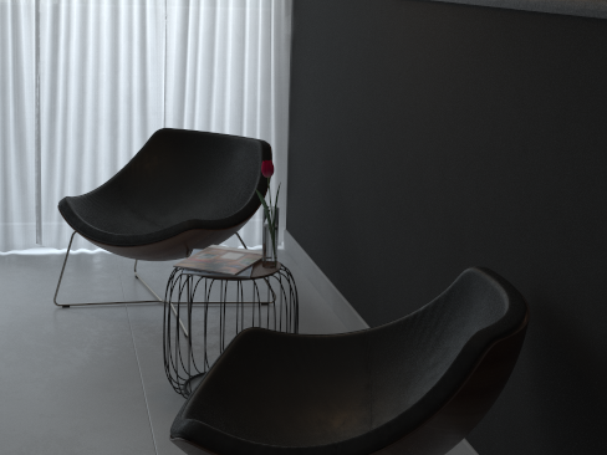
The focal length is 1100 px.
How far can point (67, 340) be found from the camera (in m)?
4.19

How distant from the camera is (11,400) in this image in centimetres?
361

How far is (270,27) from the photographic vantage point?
5319 millimetres

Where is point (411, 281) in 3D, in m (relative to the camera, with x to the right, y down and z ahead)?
(0.35, 0.18, 3.67)

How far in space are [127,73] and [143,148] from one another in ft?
1.87

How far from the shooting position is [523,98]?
276 centimetres

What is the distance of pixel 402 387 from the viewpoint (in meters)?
2.83

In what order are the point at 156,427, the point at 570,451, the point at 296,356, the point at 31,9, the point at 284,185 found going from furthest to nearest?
the point at 284,185 > the point at 31,9 > the point at 156,427 > the point at 296,356 > the point at 570,451

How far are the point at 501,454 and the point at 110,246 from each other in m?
1.88

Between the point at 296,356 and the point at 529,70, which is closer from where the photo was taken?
the point at 529,70

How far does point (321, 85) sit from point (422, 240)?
1.47m

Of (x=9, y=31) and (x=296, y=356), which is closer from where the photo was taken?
(x=296, y=356)

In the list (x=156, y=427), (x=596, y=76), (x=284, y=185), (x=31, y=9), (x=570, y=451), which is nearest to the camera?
(x=596, y=76)

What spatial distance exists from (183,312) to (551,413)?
219cm

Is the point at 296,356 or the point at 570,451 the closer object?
the point at 570,451

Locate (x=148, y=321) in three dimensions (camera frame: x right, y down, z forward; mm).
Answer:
(-621, 373, 4441)

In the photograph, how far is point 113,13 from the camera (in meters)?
5.14

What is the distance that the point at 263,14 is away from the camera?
17.6ft

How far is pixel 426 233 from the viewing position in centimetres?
351

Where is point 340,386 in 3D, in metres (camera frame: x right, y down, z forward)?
(0.09, 0.41, 2.90)

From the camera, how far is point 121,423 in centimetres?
348

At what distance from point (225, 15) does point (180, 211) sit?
111 centimetres

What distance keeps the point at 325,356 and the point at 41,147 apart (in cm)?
276
